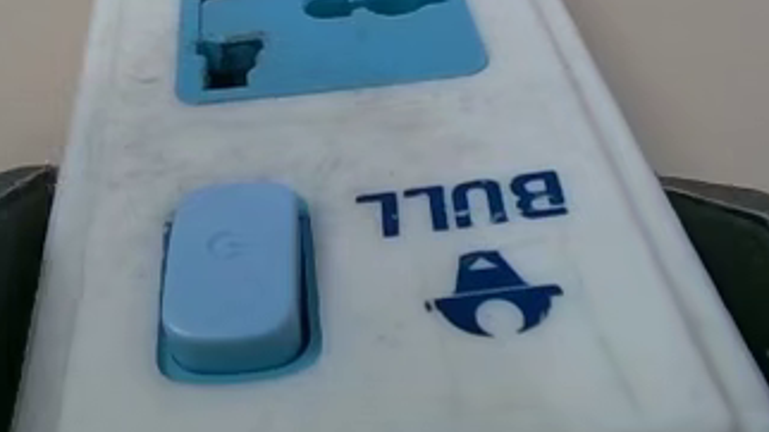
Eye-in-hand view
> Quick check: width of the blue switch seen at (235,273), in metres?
~0.011 metres.
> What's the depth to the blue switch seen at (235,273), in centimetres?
~7.0 centimetres.
